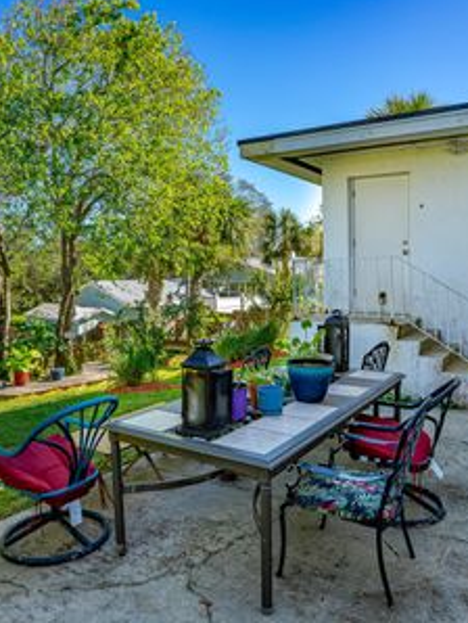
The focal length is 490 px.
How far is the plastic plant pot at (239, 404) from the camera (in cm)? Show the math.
Opposite edges: (240, 382), (239, 422)
Physical size ≈ 20.8 cm
Size in the image = √((240 - 239)² + (422 - 382)²) = 40 px
Distance = focal length · physical size / size in the image = 490 · 20.8 / 40 = 254.8 cm
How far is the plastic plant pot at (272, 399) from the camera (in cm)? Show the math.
Opposite edges: (270, 383), (270, 416)
Physical size ≈ 17.9 cm
Size in the image = 416 - 383 = 33 px
Distance = focal length · physical size / size in the image = 490 · 17.9 / 33 = 265.8 cm
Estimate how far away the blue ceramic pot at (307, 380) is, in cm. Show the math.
Opposite edges: (287, 375), (333, 375)
Physical size ≈ 26.8 cm
Size in the image = 333 - 287 = 46 px
Distance = focal length · physical size / size in the image = 490 · 26.8 / 46 = 285.5 cm
